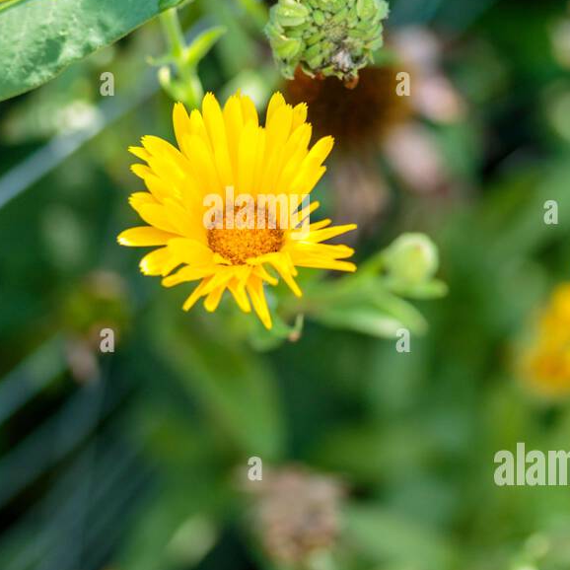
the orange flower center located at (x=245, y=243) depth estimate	15 inches.
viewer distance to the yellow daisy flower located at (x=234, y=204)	15 inches.
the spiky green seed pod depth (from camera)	15 inches.
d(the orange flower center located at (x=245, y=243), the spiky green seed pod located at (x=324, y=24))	2 inches.
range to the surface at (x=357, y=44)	15 inches.
